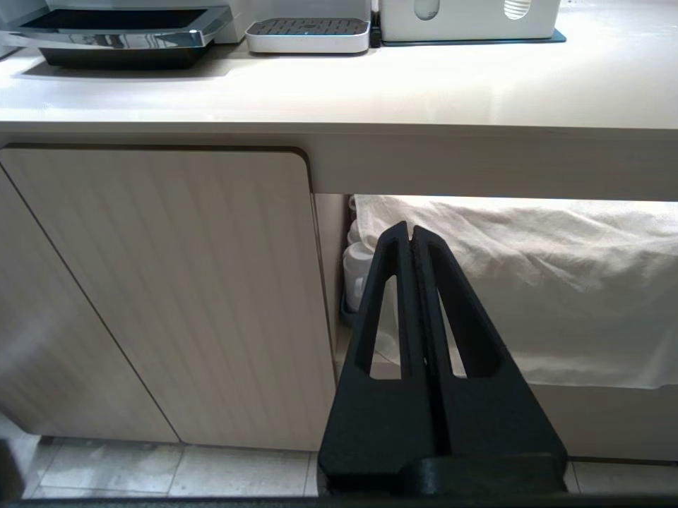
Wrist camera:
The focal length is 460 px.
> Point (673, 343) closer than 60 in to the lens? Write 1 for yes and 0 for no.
1
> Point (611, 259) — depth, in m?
0.793 m
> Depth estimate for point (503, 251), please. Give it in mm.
827 mm
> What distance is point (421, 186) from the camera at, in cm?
58.9 cm
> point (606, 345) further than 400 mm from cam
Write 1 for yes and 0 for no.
1
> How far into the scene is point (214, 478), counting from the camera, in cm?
114.5 cm
